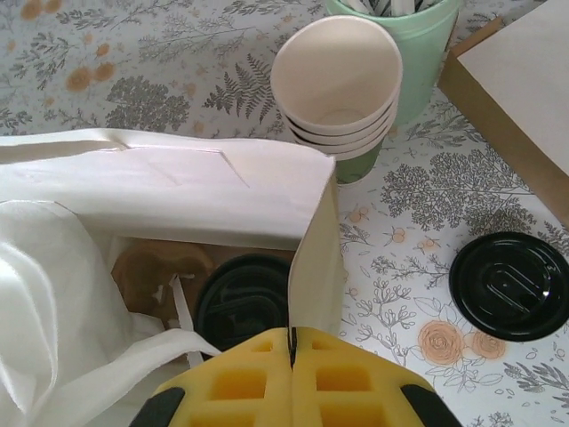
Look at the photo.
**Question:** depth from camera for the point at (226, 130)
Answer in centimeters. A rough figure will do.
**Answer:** about 42 centimeters

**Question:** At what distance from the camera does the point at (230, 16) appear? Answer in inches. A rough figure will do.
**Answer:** about 18 inches

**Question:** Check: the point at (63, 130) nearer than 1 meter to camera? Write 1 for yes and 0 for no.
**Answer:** 1

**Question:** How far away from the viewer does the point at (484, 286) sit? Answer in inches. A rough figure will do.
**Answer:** about 12 inches

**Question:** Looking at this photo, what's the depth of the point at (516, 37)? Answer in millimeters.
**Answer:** about 331 millimeters

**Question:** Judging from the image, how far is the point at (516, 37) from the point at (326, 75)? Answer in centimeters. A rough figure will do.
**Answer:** about 22 centimeters

